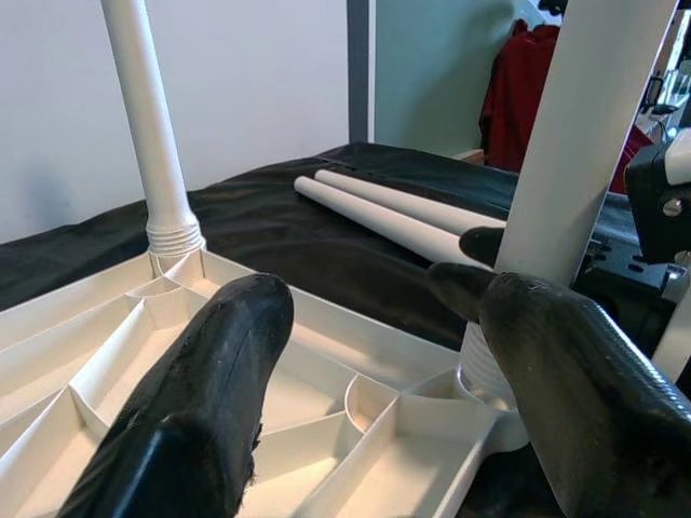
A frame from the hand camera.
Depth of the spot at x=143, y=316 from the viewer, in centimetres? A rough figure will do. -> 33 centimetres
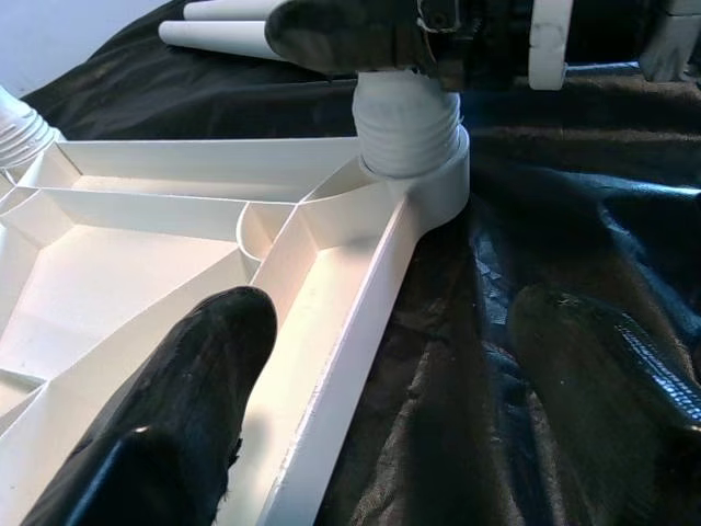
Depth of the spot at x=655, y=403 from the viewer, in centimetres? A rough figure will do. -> 6 centimetres
